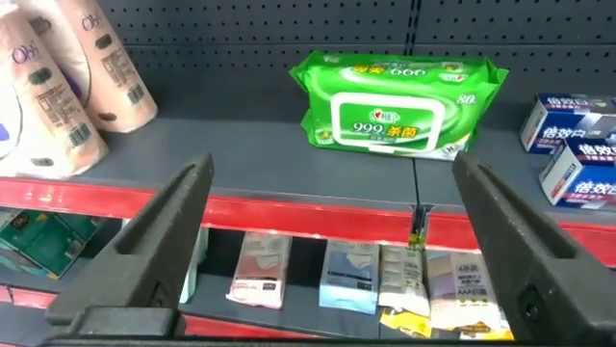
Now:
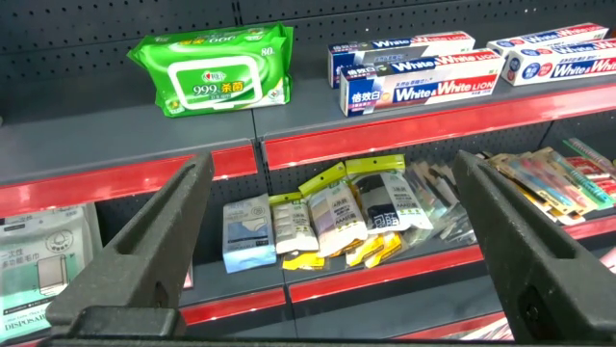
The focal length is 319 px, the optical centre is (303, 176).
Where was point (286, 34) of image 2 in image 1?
[498, 79]
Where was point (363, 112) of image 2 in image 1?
[582, 205]
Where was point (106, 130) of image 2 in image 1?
[246, 146]
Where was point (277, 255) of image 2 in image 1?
[377, 306]
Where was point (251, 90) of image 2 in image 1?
[424, 139]
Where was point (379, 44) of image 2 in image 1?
out of view
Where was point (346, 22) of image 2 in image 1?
[552, 58]
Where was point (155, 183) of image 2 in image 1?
[286, 225]
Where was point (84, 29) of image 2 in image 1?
[246, 28]
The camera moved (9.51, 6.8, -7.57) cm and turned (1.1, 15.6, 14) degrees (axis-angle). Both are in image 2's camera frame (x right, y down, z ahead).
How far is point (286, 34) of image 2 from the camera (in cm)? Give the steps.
Match in image 1: (498, 79)
Lens distortion: small
With the camera's turn undone = (498, 79) rotated by (-1.1, -15.6, -14) degrees = (369, 66)
Disparity in x = 369 - 286 = 83 px
Pixels from centre = 369 - 303 = 66 px
Depth = (focal length * move right - pixels from centre * move ahead) / disparity = (319 * 9.51 - 66 * (-7.57)) / 83 = (3033.69 - (-499.62)) / 83 = 3533.31 / 83 = 42.6 cm
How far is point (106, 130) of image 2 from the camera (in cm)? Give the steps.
Match in image 1: (246, 146)
Lens distortion: small
With the camera's turn undone = (246, 146) rotated by (-1.1, -15.6, -14) degrees = (145, 177)
Disparity in y = 177 - 130 = 47 px
Pixels from centre = 177 - 176 = 1 px
Depth = (focal length * move down - pixels from centre * move ahead) / disparity = (319 * 6.8 - 1 * (-7.57)) / 47 = (2169.2 - (-7.57)) / 47 = 2176.77 / 47 = 46.3 cm
